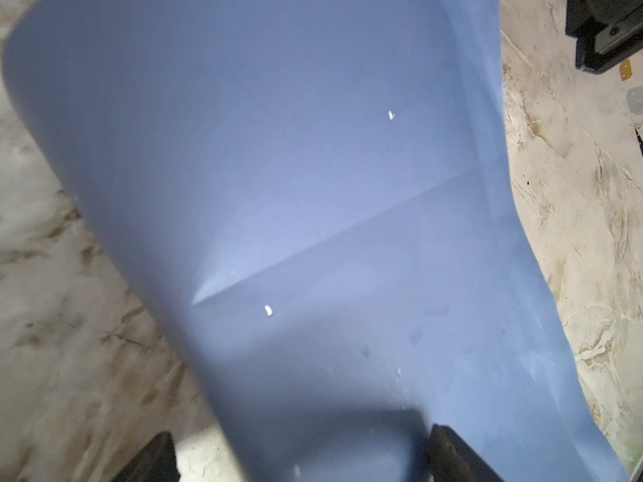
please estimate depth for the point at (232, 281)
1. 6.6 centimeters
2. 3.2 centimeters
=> 1
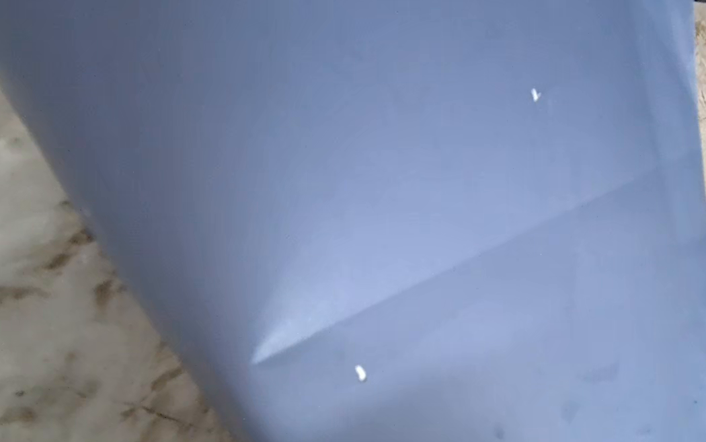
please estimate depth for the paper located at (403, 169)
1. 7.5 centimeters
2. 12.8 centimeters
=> 1
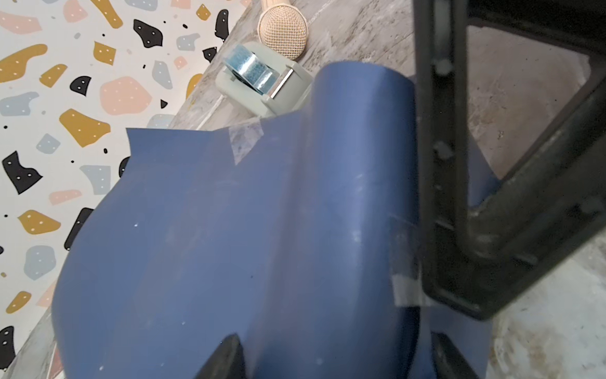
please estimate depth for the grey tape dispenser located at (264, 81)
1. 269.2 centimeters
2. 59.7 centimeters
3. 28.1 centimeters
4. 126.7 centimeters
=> 3
